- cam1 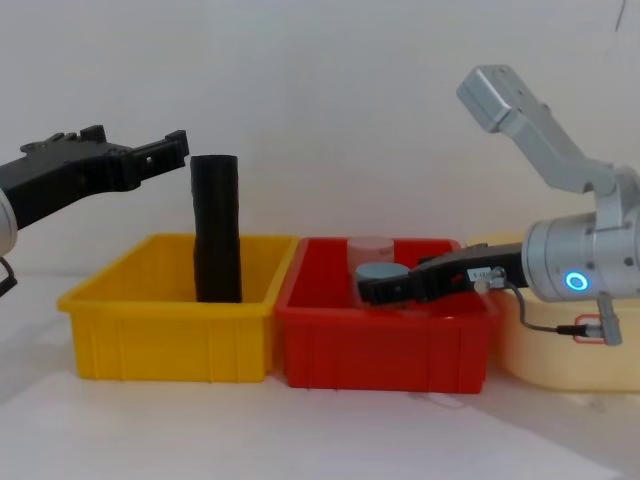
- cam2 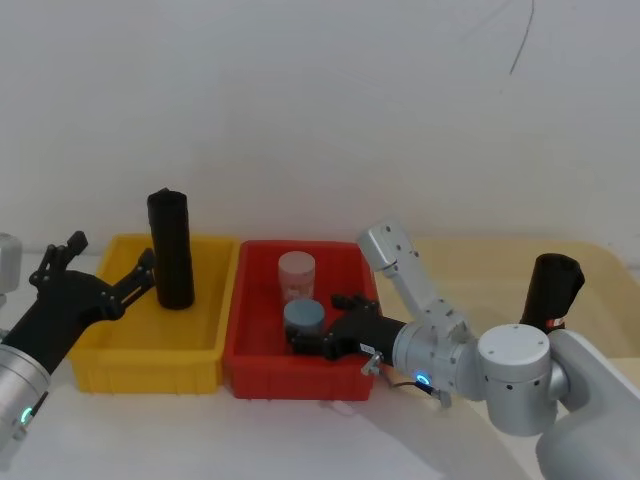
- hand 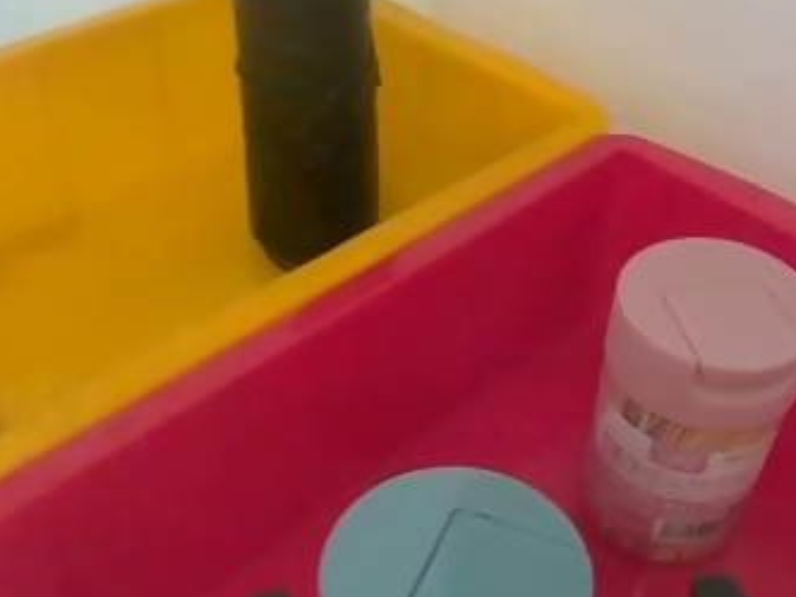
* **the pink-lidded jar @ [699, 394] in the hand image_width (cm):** 4.5
